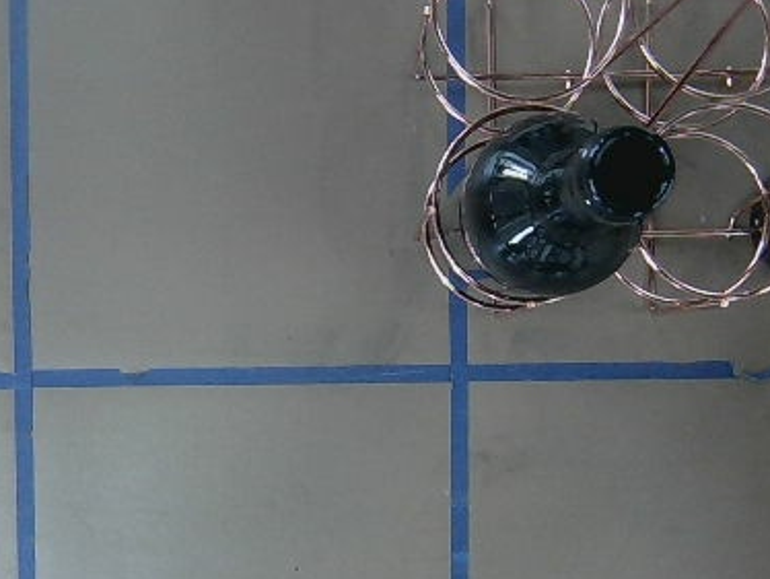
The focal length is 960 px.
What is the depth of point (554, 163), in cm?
34.4
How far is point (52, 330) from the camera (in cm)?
53.6
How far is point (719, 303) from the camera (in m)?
0.51
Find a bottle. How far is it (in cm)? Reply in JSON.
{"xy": [567, 184], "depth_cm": 30.4}
